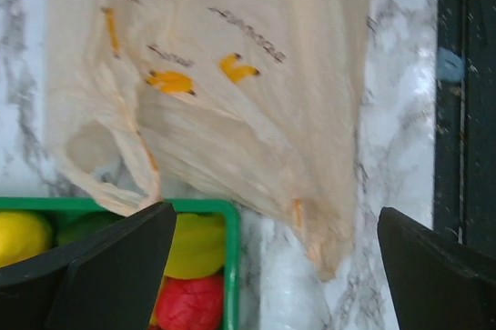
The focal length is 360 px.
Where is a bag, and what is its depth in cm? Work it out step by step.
Position in the image: (207, 65)
Edges: (47, 98), (357, 115)
Size in pixels = √((357 - 47)² + (115 - 98)²) = 310 px
True size ≈ 28.8 cm
Depth = focal length · true size / size in pixels = 360 · 28.8 / 310 = 33.4 cm
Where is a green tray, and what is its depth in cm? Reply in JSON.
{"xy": [73, 206], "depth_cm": 33.5}
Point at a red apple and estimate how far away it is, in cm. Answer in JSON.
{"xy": [188, 306], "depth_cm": 31.2}
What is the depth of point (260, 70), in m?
0.317
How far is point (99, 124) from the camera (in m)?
0.318
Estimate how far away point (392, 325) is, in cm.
34.8
